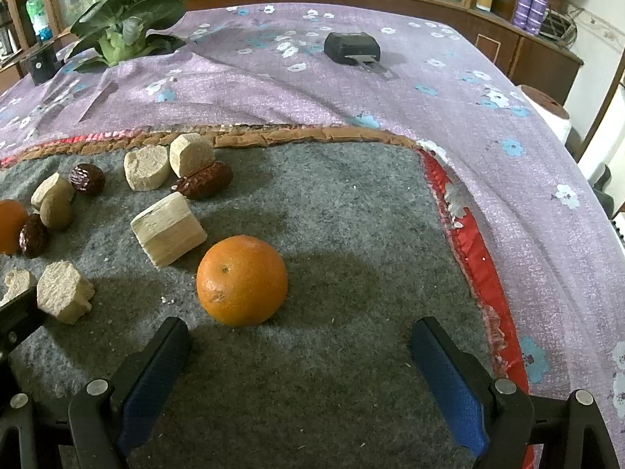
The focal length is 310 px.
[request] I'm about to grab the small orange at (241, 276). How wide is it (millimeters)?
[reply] Best guess: 32 mm.
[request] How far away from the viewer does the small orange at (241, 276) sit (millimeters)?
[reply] 101 mm, roughly.
